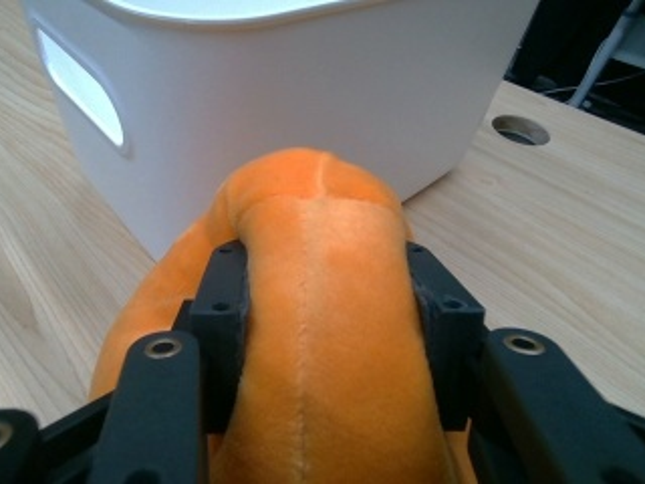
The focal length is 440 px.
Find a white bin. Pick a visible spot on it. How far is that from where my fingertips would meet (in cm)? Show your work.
Where the fingertips would meet: at (316, 267), depth ~ 11.2 cm
White bin: at (202, 83), depth ~ 13.0 cm
Ahead = object depth - fingertip depth = 13.0 - 11.2 = 1.8 cm
Right of the fingertips ~ -3.2 cm
Down from the fingertips ~ -5.4 cm
Distance = sqrt(ahead**2 + right**2 + down**2) = sqrt(1.8**2 + (-3.2)**2 + (-5.4)**2) = 6.5 cm
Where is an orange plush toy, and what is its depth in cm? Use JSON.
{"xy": [333, 422], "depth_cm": 6.8}
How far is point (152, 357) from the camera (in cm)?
6.5
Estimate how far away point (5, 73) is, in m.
0.389
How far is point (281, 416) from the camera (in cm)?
6.9
